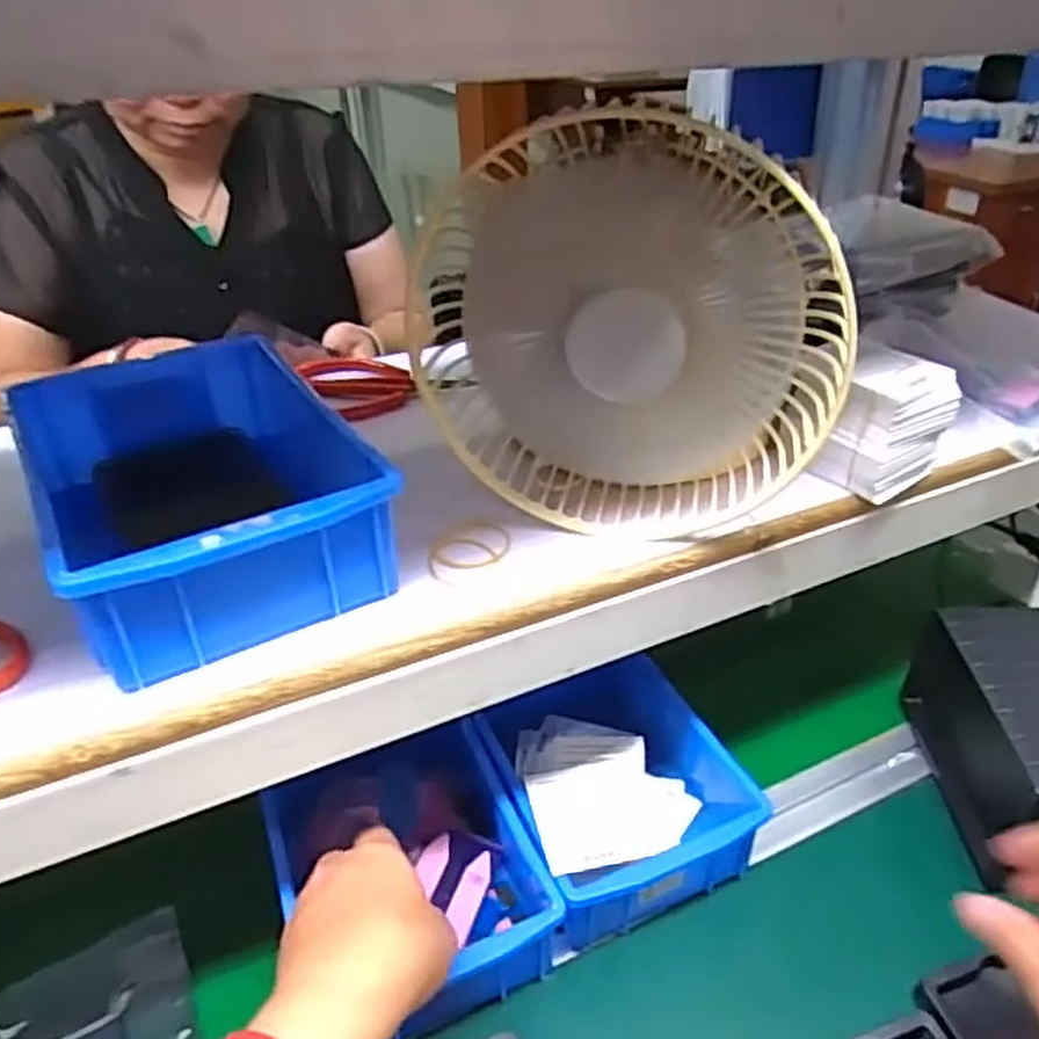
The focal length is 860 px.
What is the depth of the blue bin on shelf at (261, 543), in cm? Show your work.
Opposite edges: (41, 558), (402, 475)
Physical span ≈ 17.7 cm
Span in the image = √((402 − 41)² + (558 − 475)²) = 370 px
Depth = focal length × physical span / span in the image = 860 × 17.7 / 370 = 41.1 cm
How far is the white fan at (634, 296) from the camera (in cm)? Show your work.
Opposite edges: (413, 322), (858, 322)
Physical span ≈ 21.0 cm
Span in the image = 858 − 413 = 445 px
Depth = focal length × physical span / span in the image = 860 × 21.0 / 445 = 40.6 cm
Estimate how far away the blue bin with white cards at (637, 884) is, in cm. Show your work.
Opposite edges: (582, 672), (675, 908)
Physical span ≈ 16.3 cm
Span in the image = √((675 − 582)² + (908 − 672)²) = 254 px
Depth = focal length × physical span / span in the image = 860 × 16.3 / 254 = 55.2 cm
